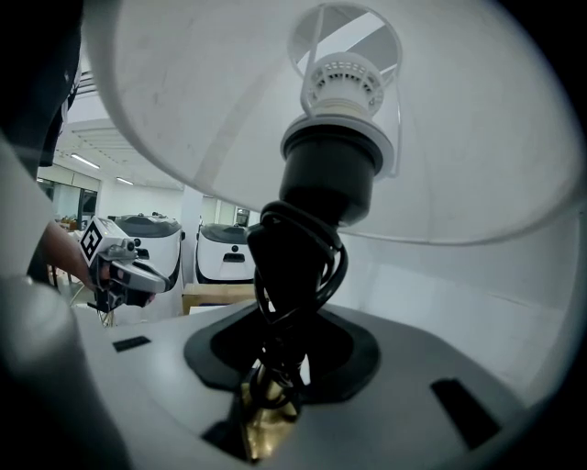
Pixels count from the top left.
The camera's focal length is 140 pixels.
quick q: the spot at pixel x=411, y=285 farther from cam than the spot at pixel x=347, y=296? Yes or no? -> no
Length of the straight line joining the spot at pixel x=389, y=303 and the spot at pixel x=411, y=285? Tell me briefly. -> Around 0.101 metres.
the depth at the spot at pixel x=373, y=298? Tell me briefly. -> About 0.446 metres from the camera.
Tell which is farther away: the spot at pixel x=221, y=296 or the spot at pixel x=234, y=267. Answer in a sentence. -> The spot at pixel x=234, y=267 is further.
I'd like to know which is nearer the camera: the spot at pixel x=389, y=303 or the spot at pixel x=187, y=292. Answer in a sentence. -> The spot at pixel x=389, y=303 is nearer the lens.
